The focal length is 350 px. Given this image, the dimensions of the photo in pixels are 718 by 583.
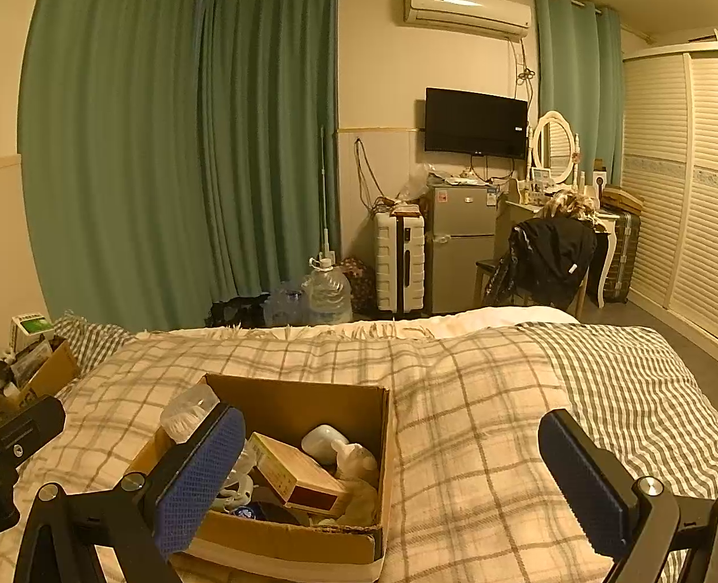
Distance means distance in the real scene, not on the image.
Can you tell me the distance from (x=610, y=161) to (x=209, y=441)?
309.0 centimetres

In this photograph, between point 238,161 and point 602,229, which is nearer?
point 602,229

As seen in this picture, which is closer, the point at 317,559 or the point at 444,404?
the point at 317,559

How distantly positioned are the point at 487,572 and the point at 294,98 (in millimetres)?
2506

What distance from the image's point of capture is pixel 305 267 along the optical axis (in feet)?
8.182

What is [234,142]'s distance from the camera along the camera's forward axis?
216.5 cm

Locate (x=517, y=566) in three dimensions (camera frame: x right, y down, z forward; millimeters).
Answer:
(118, 214, 193)

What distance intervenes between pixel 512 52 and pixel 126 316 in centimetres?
283.7

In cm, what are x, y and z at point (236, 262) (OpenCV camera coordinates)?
(-88.4, -21.3, 244.1)

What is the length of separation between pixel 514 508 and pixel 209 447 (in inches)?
11.61

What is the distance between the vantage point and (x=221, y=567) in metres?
0.248

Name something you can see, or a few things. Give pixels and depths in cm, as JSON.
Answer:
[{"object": "curtains", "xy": [163, 149], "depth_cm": 158.9}, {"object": "sheet", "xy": [651, 379], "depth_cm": 41.6}, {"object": "cardboard box", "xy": [291, 546], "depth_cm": 20.4}]

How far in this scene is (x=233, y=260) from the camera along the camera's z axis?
2.431 m

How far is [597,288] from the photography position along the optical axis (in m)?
2.100

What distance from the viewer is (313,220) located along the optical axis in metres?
2.401

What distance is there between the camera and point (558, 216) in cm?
134.8

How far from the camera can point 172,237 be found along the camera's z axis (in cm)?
176.6

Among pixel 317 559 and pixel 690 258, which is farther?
pixel 690 258
